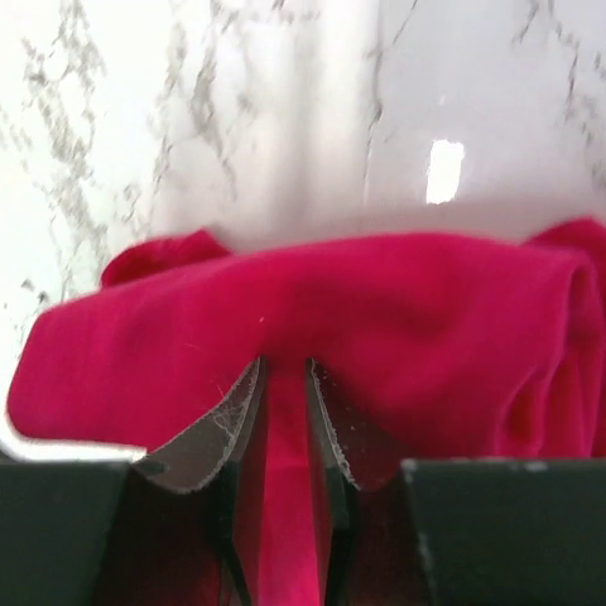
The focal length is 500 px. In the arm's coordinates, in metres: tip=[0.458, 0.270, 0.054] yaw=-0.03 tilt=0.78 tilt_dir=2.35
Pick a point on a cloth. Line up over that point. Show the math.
Cloth: at (551, 346)
Spot straight below the gripper: (295, 366)
Offset right in the picture ~ 0.067 m
Offset up in the picture ~ 0.019 m
Picture right, in the arm's axes = (cos(yaw), sin(yaw)) = (cos(-0.03), sin(-0.03)) = (1.000, -0.030)
Picture up, in the arm's axes = (-sin(yaw), cos(yaw)) = (0.030, 1.000)
Move = offset right * picture right + offset up * picture up = 0.067 * (1.000, -0.030) + 0.019 * (0.030, 1.000) = (0.068, 0.017) m
New position = tip + move = (0.458, 0.270) + (0.068, 0.017) = (0.526, 0.287) m
Length of the move = sqrt(0.068**2 + 0.017**2) = 0.070 m
Lined up before the move (within 0.02 m)? 0.070 >= 0.02, so no
